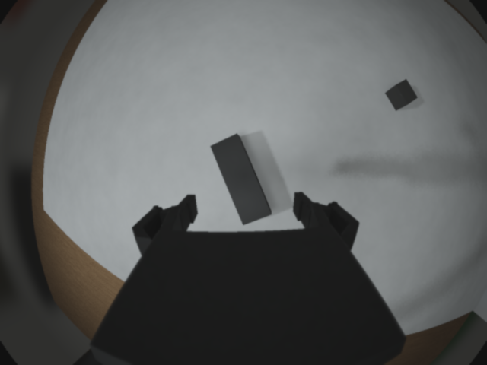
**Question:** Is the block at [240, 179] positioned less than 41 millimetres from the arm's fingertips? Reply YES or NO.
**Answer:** NO.

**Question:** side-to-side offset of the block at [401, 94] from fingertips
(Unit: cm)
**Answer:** Right 22.7 centimetres.

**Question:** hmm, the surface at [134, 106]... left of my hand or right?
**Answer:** Left.

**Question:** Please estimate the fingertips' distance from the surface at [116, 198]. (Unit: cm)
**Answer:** 27.9 centimetres.

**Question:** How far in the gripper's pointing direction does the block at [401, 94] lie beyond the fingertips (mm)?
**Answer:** 63 millimetres.

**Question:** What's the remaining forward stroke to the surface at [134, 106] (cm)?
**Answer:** 16.4 centimetres.

